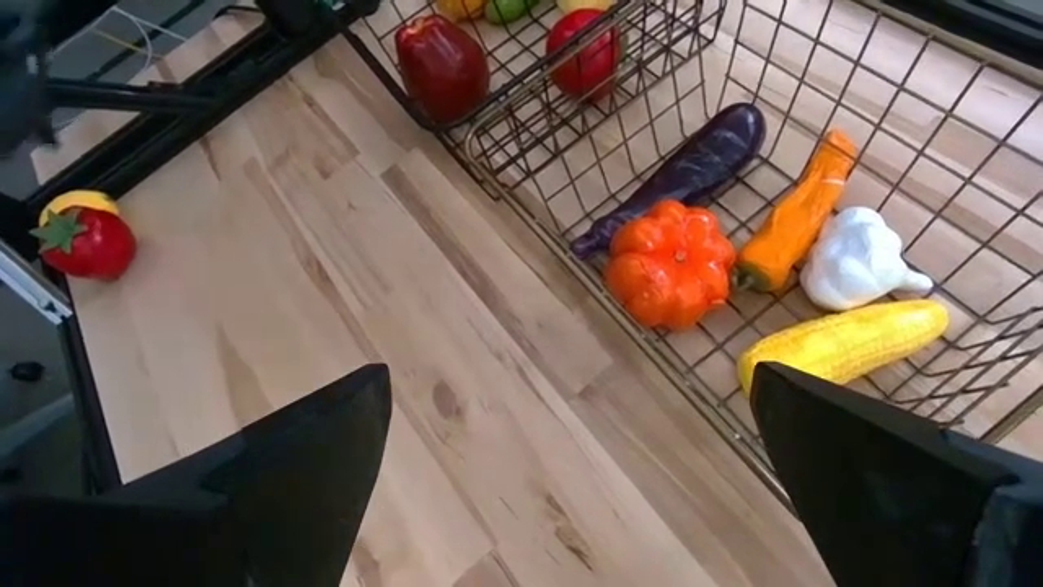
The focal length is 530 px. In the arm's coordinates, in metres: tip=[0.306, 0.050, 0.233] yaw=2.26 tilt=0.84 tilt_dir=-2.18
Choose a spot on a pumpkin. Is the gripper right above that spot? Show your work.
Pumpkin: at (672, 253)
Spot straight below the gripper: (661, 493)
Gap right in the picture ≈ 0.023 m
Gap up in the picture ≈ 0.132 m
Picture right, in the arm's axes = (cos(yaw), sin(yaw)) = (cos(2.26), sin(2.26)) = (-0.636, 0.772)
Picture up, in the arm's axes = (-sin(yaw), cos(yaw)) = (-0.772, -0.636)
Move = gap right · picture right + gap up · picture up = 0.023 · (-0.636, 0.772) + 0.132 · (-0.772, -0.636) = (-0.117, -0.066) m
New position = tip + move = (0.306, 0.050) + (-0.117, -0.066) = (0.189, -0.016) m
Distance to move = √((-0.117)² + (-0.066)²) = 0.134 m
Lined up (within 0.02 m)? 0.134 ≥ 0.02, so no
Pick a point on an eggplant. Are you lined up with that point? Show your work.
Eggplant: at (719, 149)
Spot straight below the gripper: (661, 493)
Gap right in the picture ≈ 0.065 m
Gap up in the picture ≈ 0.224 m
Picture right, in the arm's axes = (cos(yaw), sin(yaw)) = (cos(2.26), sin(2.26)) = (-0.636, 0.772)
Picture up, in the arm's axes = (-sin(yaw), cos(yaw)) = (-0.772, -0.636)
Move = gap right · picture right + gap up · picture up = 0.065 · (-0.636, 0.772) + 0.224 · (-0.772, -0.636) = (-0.214, -0.092) m
New position = tip + move = (0.306, 0.050) + (-0.214, -0.092) = (0.092, -0.042) m
Distance to move = √((-0.214)² + (-0.092)²) = 0.233 m
Lined up (within 0.02 m)? 0.233 ≥ 0.02, so no
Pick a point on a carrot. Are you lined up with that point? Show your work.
Carrot: at (779, 243)
Spot straight below the gripper: (661, 493)
Gap right in the picture ≈ 0.089 m
Gap up in the picture ≈ 0.143 m
Picture right, in the arm's axes = (cos(yaw), sin(yaw)) = (cos(2.26), sin(2.26)) = (-0.636, 0.772)
Picture up, in the arm's axes = (-sin(yaw), cos(yaw)) = (-0.772, -0.636)
Move = gap right · picture right + gap up · picture up = 0.089 · (-0.636, 0.772) + 0.143 · (-0.772, -0.636) = (-0.167, -0.022) m
New position = tip + move = (0.306, 0.050) + (-0.167, -0.022) = (0.139, 0.028) m
Distance to move = √((-0.167)² + (-0.022)²) = 0.168 m
Lined up (within 0.02 m)? 0.168 ≥ 0.02, so no
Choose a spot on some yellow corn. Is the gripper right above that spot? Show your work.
Yellow corn: at (841, 344)
Spot straight below the gripper: (661, 493)
Gap right in the picture ≈ 0.109 m
Gap up in the picture ≈ 0.073 m
Picture right, in the arm's axes = (cos(yaw), sin(yaw)) = (cos(2.26), sin(2.26)) = (-0.636, 0.772)
Picture up, in the arm's axes = (-sin(yaw), cos(yaw)) = (-0.772, -0.636)
Move = gap right · picture right + gap up · picture up = 0.109 · (-0.636, 0.772) + 0.073 · (-0.772, -0.636) = (-0.126, 0.038) m
New position = tip + move = (0.306, 0.050) + (-0.126, 0.038) = (0.180, 0.088) m
Distance to move = √((-0.126)² + 0.038²) = 0.132 m
Lined up (within 0.02 m)? 0.132 ≥ 0.02, so no
